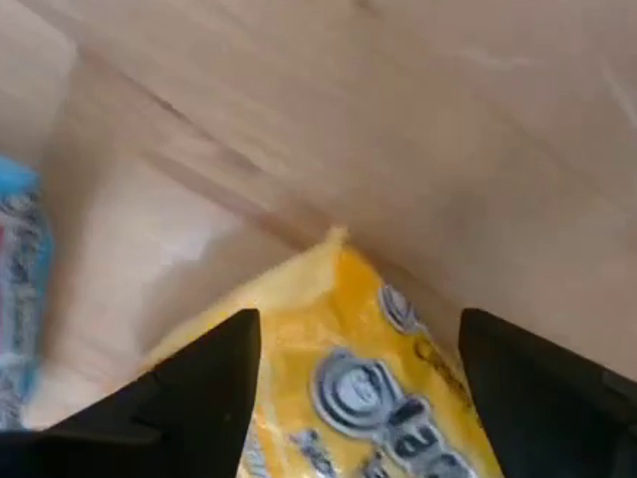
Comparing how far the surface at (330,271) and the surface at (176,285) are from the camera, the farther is the surface at (176,285).
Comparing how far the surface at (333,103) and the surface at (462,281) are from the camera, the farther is the surface at (462,281).
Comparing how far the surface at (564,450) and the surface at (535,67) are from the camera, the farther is the surface at (535,67).
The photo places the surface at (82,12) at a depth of 11 cm.
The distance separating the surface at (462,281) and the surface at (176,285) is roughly 9 cm.
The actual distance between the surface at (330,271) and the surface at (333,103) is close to 4 cm.
